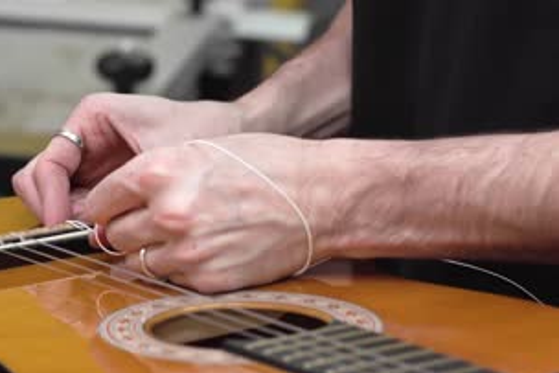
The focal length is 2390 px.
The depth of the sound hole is 1.155 metres.
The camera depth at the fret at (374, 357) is 1.074 metres.
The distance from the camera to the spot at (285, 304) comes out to 1.176 metres.
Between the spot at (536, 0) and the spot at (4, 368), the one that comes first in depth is the spot at (4, 368).
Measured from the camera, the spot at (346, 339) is 1.099 metres away.
